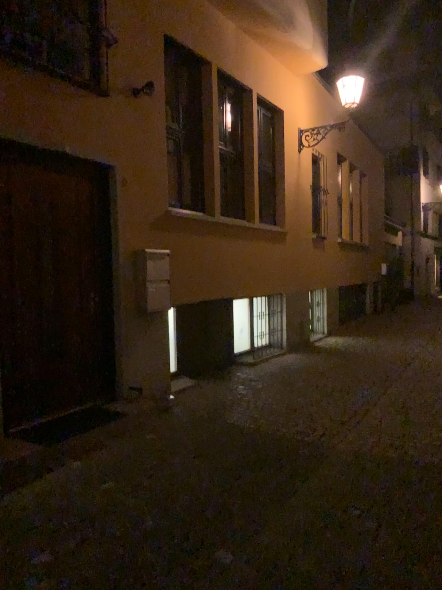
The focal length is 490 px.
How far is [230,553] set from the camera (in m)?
2.61

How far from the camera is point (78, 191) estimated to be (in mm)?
4621

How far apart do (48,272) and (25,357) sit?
2.52 feet

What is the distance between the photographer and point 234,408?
496cm

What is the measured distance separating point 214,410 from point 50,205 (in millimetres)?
2481

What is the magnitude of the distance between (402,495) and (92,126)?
400 centimetres

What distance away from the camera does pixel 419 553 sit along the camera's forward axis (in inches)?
99.7

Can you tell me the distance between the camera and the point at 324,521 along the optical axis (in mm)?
2883

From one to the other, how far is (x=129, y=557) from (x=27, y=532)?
0.61 m

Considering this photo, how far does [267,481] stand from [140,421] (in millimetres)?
1495

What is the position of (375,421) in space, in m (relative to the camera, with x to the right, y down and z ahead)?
(1.46, 1.25, 4.62)

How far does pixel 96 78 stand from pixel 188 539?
3992mm

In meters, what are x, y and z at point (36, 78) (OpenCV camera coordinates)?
(-1.51, -1.73, 4.04)

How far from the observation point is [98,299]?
16.0ft

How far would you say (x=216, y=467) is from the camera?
11.9 ft

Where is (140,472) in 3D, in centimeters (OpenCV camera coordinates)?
(-57, 131, 349)

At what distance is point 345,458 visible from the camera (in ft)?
12.5

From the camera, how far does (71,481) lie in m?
3.29
